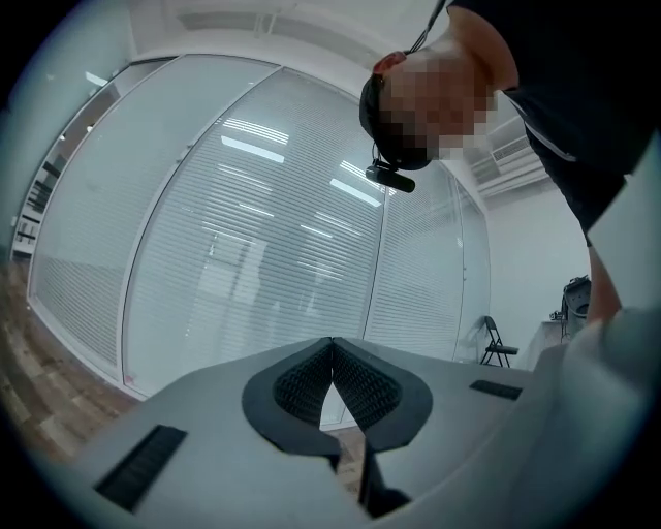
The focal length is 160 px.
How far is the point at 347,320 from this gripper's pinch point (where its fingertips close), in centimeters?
62.9

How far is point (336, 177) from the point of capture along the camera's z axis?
752mm

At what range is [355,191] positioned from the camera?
2.594ft

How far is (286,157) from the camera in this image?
654 millimetres

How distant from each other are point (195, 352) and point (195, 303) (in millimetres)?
192

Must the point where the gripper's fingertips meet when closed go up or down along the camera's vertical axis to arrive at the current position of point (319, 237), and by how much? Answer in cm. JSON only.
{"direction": "up", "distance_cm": 17.3}

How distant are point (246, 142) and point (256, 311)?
30.33 inches

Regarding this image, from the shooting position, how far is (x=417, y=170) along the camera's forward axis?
3.536 feet

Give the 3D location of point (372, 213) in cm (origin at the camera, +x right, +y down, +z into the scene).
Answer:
(23.5, -27.9, 82.0)

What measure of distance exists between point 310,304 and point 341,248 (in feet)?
0.95

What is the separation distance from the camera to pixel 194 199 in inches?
18.79

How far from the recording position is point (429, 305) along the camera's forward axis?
93.2 centimetres

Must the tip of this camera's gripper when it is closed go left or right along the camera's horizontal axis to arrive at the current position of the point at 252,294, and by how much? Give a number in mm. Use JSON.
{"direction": "left", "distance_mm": 300}

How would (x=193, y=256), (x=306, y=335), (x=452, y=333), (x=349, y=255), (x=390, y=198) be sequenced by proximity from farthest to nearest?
(x=452, y=333)
(x=390, y=198)
(x=349, y=255)
(x=306, y=335)
(x=193, y=256)

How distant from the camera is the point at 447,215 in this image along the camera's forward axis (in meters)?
1.17

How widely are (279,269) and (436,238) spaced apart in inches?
44.18

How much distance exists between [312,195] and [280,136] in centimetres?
37.7

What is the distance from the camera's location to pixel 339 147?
2.578 feet

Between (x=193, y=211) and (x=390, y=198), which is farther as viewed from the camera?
(x=390, y=198)

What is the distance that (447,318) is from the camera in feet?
3.34

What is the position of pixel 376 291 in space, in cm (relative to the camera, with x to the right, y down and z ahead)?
(23.7, 14.2, 76.7)

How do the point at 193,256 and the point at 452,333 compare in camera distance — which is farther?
the point at 452,333

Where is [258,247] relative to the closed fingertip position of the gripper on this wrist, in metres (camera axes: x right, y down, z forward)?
(-0.285, -0.118, 0.467)

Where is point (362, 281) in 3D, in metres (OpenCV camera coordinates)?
(0.158, 0.086, 0.750)

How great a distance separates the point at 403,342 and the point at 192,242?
3.735ft

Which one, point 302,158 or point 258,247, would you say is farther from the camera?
point 302,158

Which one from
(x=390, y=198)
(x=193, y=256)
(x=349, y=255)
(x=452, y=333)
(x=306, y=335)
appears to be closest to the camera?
(x=193, y=256)
